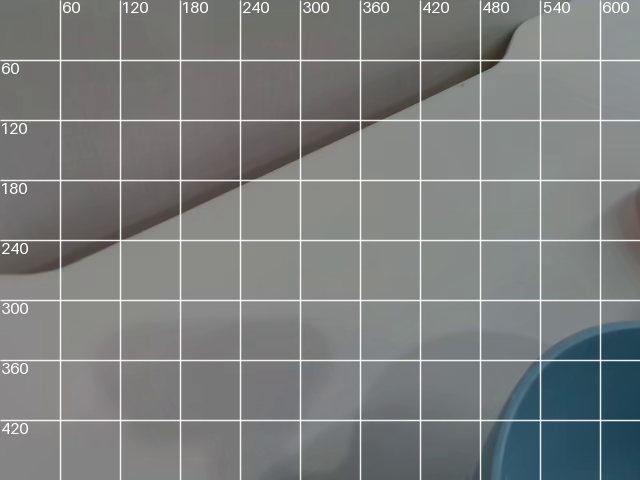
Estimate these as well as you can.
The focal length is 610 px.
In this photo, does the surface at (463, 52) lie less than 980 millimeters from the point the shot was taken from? Yes
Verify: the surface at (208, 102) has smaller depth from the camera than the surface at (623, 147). Yes
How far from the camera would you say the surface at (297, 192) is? 343 millimeters
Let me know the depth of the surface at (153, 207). 346 millimeters
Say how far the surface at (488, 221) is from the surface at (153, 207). 189 millimeters
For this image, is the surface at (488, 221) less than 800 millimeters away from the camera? Yes
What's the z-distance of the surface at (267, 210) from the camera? 335 millimeters
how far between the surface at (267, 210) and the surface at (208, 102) 65 millimeters
